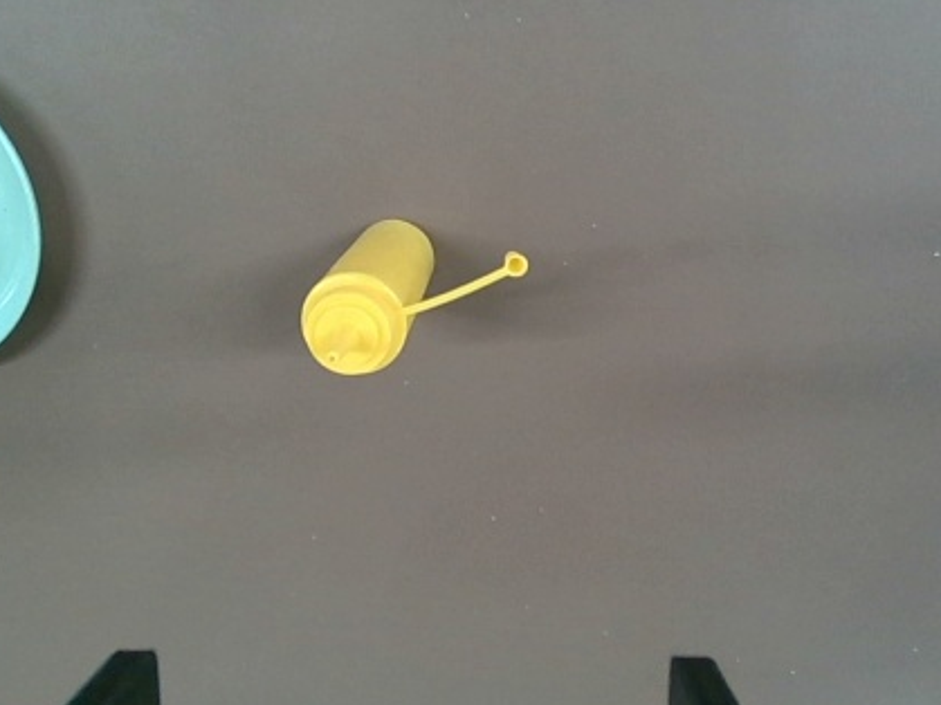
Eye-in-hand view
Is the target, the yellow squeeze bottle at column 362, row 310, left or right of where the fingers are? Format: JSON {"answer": "left"}
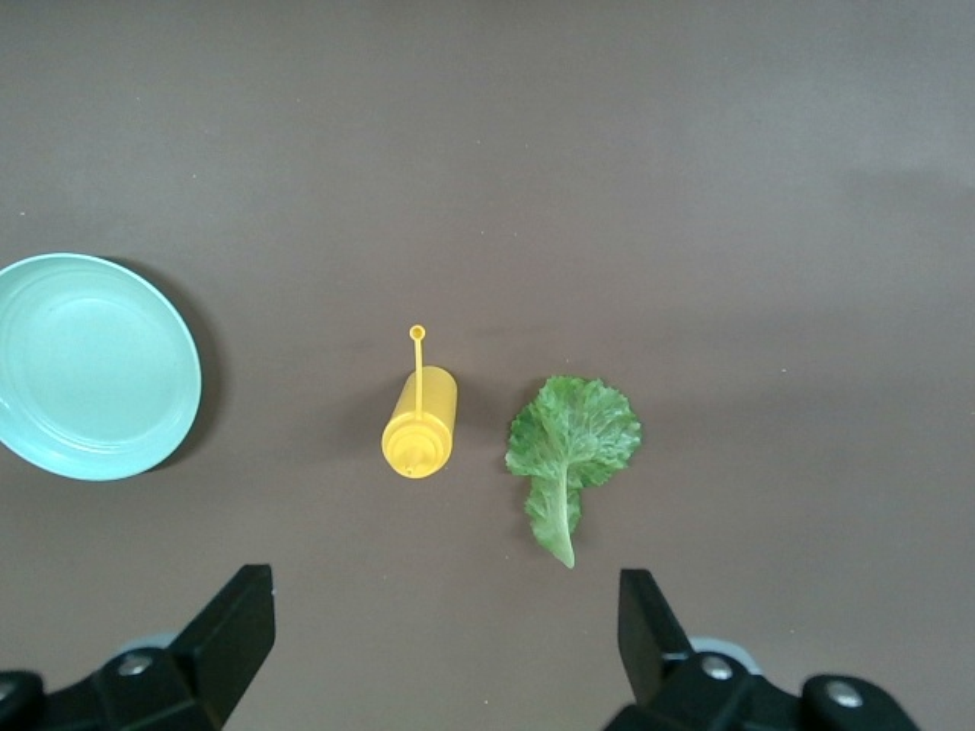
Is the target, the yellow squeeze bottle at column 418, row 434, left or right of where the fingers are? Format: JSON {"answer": "left"}
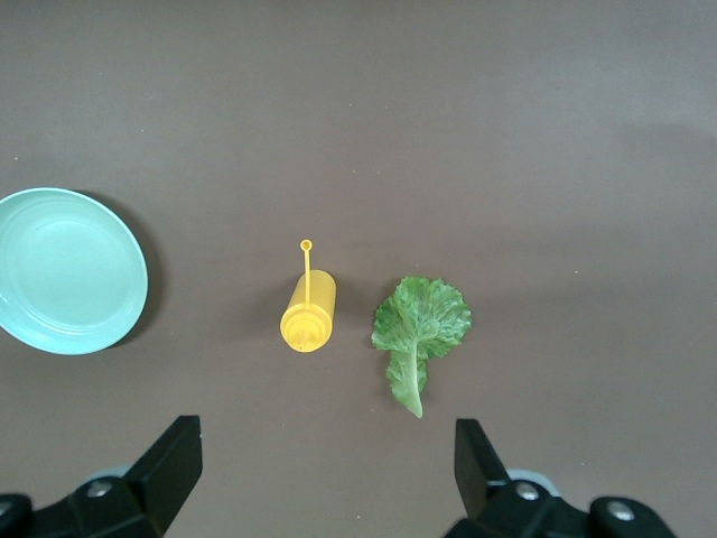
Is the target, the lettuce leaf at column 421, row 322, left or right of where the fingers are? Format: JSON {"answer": "right"}
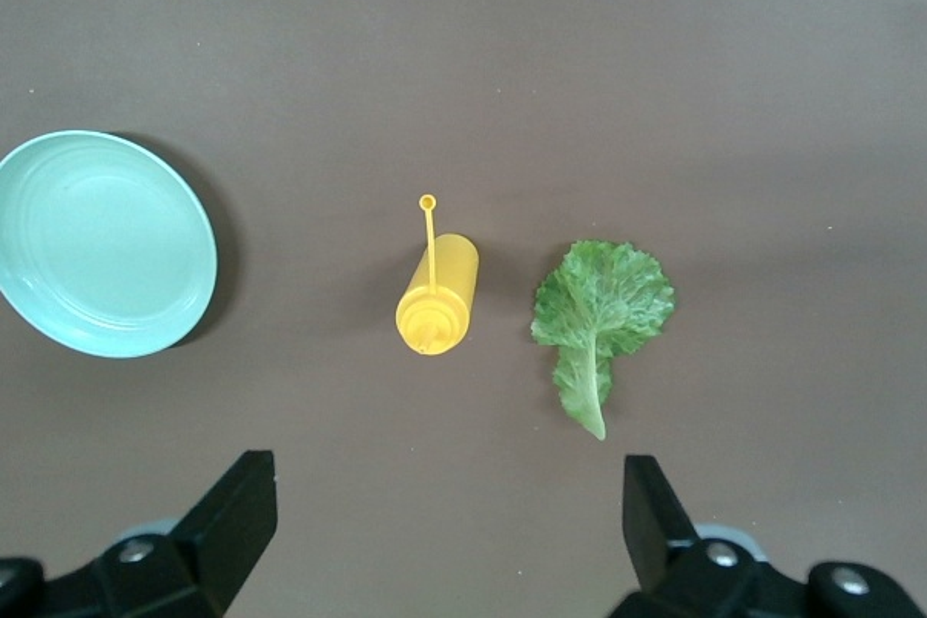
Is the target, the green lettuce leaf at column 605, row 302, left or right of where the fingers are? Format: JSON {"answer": "right"}
